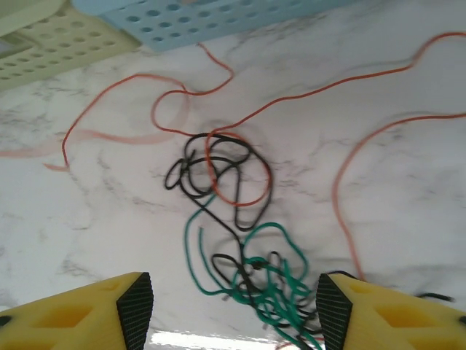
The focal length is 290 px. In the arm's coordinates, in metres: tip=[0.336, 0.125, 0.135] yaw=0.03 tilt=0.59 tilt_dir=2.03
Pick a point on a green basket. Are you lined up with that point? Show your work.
Green basket: at (49, 39)
Where the gripper would land: (280, 238)
Gap right in the picture ≈ -0.157 m
Gap up in the picture ≈ 0.144 m
Picture right, in the arm's axes = (cos(yaw), sin(yaw)) = (cos(0.03), sin(0.03)) = (1.000, 0.030)
Picture up, in the arm's axes = (-sin(yaw), cos(yaw)) = (-0.030, 1.000)
Move = gap right × picture right + gap up × picture up = -0.157 × (1.000, 0.030) + 0.144 × (-0.030, 1.000) = (-0.161, 0.139) m
New position = tip + move = (0.336, 0.125) + (-0.161, 0.139) = (0.175, 0.264) m
Length of the move = √((-0.161)² + 0.139²) = 0.213 m
Lined up (within 0.02 m)? 0.213 ≥ 0.02, so no
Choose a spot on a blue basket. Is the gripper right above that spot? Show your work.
Blue basket: at (165, 25)
Where the gripper would land: (280, 238)
Gap right in the picture ≈ -0.073 m
Gap up in the picture ≈ 0.149 m
Picture right, in the arm's axes = (cos(yaw), sin(yaw)) = (cos(0.03), sin(0.03)) = (1.000, 0.030)
Picture up, in the arm's axes = (-sin(yaw), cos(yaw)) = (-0.030, 1.000)
Move = gap right × picture right + gap up × picture up = -0.073 × (1.000, 0.030) + 0.149 × (-0.030, 1.000) = (-0.077, 0.147) m
New position = tip + move = (0.336, 0.125) + (-0.077, 0.147) = (0.259, 0.272) m
Length of the move = √((-0.077)² + 0.147²) = 0.166 m
Lined up (within 0.02 m)? 0.166 ≥ 0.02, so no
